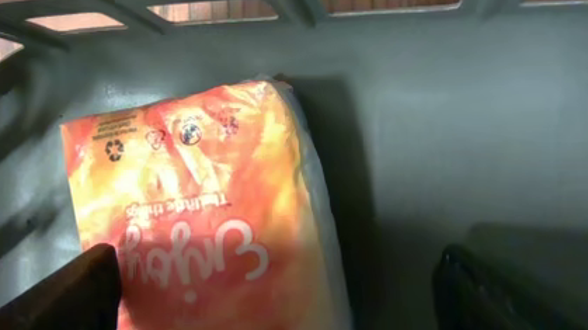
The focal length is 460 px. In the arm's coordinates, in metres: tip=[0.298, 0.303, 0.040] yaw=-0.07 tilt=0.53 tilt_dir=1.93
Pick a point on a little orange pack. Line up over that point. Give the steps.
Little orange pack: pixel (195, 173)
Spot straight below the gripper: (268, 273)
Gap right in the picture ≈ -0.013 m
Gap up in the picture ≈ 0.022 m
Picture right, in the arm's axes = (cos(yaw), sin(yaw)) = (cos(-0.07), sin(-0.07)) = (0.998, -0.070)
Picture up, in the arm's axes = (-sin(yaw), cos(yaw)) = (0.070, 0.998)
Move = gap right · picture right + gap up · picture up = -0.013 · (0.998, -0.070) + 0.022 · (0.070, 0.998) = (-0.011, 0.023) m
Goal = tip + move = (0.298, 0.303) + (-0.011, 0.023) = (0.287, 0.326) m
Distance to move = √((-0.011)² + 0.023²) = 0.025 m
Already lined up (within 0.02 m)? 0.025 ≥ 0.02, so no
